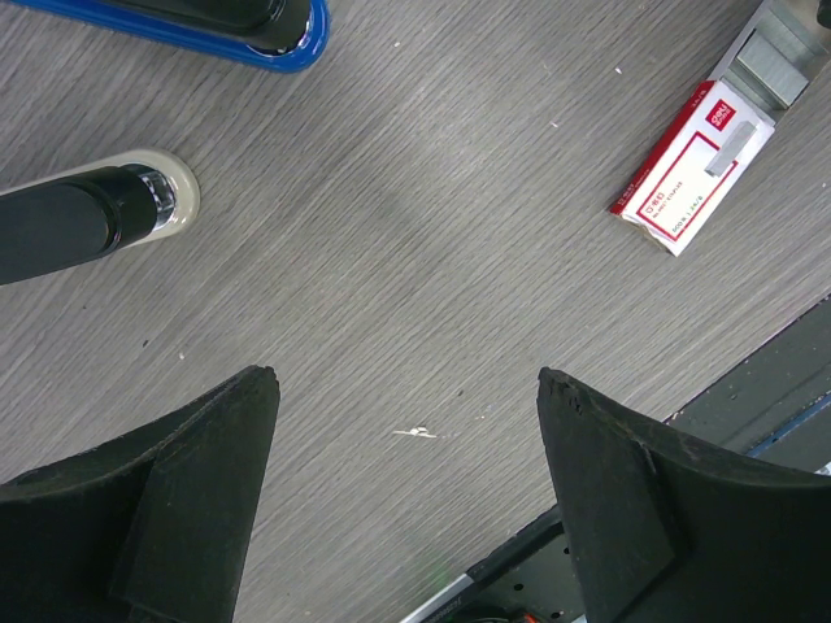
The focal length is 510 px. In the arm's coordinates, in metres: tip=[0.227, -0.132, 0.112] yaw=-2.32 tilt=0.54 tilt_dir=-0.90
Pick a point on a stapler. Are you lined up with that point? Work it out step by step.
Stapler: pixel (195, 26)
Going straight down, the gripper lands at: (388, 281)
Offset right in the picture ≈ -0.058 m
Offset up in the picture ≈ 0.098 m
Picture right, in the arm's axes = (cos(yaw), sin(yaw)) = (cos(-2.32), sin(-2.32)) = (-0.681, -0.732)
Picture up, in the arm's axes = (-sin(yaw), cos(yaw)) = (0.732, -0.681)
Move = offset right × picture right + offset up × picture up = -0.058 × (-0.681, -0.732) + 0.098 × (0.732, -0.681) = (0.111, -0.024) m
Goal = tip + move = (0.227, -0.132) + (0.111, -0.024) = (0.338, -0.156) m
Length of the move = √(0.111² + (-0.024)²) = 0.114 m
Lined up (within 0.02 m)? 0.114 ≥ 0.02, so no
